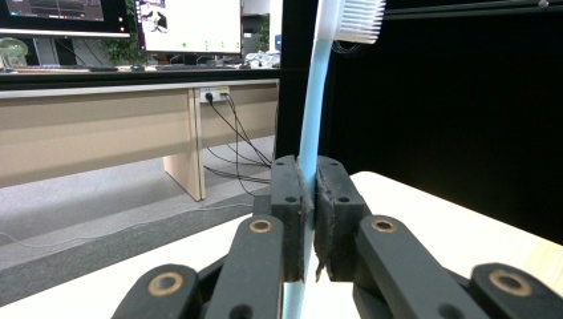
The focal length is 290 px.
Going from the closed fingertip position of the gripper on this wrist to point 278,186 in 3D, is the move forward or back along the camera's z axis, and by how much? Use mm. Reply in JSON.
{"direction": "back", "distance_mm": 24}

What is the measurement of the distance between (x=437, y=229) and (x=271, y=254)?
45.3 cm

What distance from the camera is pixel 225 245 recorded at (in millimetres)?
387

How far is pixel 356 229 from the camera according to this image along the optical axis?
80 millimetres

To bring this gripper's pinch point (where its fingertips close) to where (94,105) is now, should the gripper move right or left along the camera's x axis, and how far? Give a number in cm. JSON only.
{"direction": "left", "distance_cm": 83.6}

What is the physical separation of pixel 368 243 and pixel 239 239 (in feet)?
0.098

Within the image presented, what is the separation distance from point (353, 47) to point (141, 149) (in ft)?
3.698

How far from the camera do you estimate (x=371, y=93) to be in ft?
4.110

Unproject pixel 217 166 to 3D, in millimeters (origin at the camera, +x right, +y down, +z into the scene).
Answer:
(-495, 55, 2210)

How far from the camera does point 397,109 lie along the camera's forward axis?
1181 mm

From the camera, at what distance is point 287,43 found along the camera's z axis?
126.9 centimetres

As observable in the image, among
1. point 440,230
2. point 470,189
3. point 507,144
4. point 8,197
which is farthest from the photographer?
point 8,197

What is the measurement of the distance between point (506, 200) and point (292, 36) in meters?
1.023

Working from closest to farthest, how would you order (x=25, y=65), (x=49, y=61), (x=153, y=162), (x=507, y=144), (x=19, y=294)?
1. (x=507, y=144)
2. (x=19, y=294)
3. (x=25, y=65)
4. (x=49, y=61)
5. (x=153, y=162)

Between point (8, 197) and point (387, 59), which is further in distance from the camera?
point (8, 197)

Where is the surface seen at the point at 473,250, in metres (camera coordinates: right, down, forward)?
(0.263, 0.125, 0.393)

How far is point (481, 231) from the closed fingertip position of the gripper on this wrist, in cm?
44.4

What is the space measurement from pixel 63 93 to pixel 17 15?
1.849 ft

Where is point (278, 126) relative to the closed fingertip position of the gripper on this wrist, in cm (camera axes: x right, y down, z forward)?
(-2.8, -17.4, 135.7)

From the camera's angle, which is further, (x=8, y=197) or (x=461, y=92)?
(x=8, y=197)

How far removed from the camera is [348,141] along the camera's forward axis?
1.399 metres

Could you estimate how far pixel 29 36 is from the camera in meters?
1.410

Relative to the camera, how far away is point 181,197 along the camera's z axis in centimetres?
183.8

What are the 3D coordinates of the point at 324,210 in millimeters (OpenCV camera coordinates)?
(13, 15, 84)

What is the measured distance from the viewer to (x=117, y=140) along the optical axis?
137.7 cm

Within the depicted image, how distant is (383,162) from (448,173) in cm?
27.1

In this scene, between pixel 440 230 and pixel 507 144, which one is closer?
pixel 440 230
